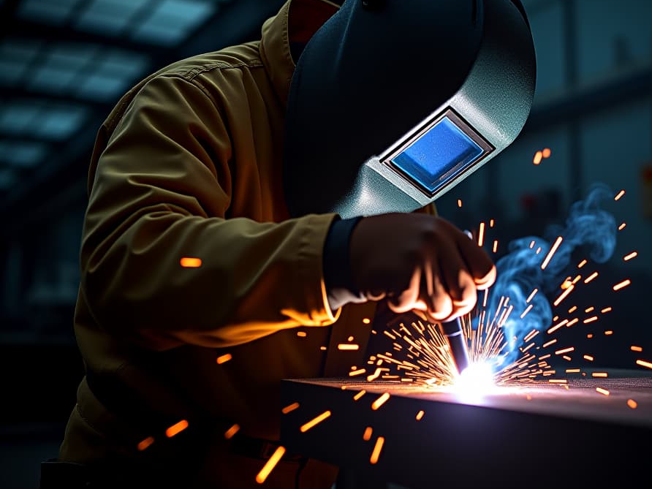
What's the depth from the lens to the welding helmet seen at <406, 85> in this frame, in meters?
1.058 m or so.
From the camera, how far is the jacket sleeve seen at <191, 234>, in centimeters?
That's 96.3 cm.
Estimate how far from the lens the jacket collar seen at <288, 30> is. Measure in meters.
It's 1.238 m away.
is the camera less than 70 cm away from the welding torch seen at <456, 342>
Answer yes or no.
no
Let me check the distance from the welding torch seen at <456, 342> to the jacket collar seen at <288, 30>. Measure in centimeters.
Around 41.8 cm, point to point.
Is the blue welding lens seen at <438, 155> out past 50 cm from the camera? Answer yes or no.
yes
